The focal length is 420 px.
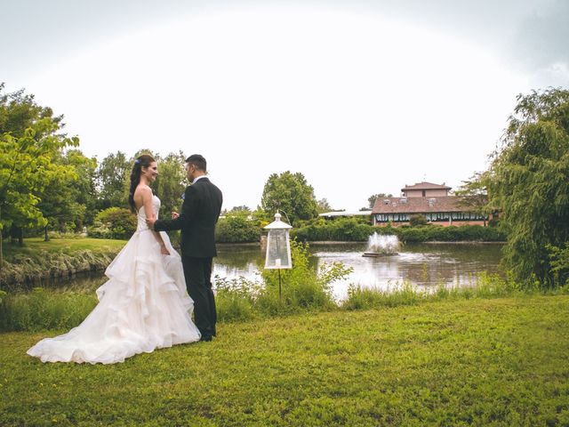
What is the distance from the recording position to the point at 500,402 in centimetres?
310

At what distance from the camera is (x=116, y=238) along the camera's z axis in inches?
1449

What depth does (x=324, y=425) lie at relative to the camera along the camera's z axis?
9.43 feet

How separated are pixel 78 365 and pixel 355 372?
277 centimetres

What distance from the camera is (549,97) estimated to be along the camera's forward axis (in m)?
13.0

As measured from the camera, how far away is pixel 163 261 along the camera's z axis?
17.5 feet

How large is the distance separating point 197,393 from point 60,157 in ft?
73.7

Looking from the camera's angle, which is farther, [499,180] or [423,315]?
[499,180]

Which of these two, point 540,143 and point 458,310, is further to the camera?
point 540,143

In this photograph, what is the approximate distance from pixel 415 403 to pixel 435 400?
0.56ft

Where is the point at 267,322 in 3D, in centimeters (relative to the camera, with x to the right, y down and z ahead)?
(-26, 162, 630)

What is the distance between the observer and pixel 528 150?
12383 mm

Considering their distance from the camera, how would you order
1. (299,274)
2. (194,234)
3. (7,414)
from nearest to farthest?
(7,414) → (194,234) → (299,274)

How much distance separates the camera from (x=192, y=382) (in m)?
3.69

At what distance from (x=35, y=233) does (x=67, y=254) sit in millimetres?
6834

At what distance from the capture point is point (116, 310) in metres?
4.78

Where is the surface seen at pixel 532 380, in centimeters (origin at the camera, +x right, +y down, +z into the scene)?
(204, 137, 348)

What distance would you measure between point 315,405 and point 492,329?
3.09 meters

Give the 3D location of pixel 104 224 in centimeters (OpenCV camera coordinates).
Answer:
(-1633, 101, 3838)

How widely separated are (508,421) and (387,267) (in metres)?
22.9

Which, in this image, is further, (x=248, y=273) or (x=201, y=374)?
(x=248, y=273)

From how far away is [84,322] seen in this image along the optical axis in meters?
4.84

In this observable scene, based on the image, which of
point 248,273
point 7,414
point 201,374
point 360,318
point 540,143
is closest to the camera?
point 7,414
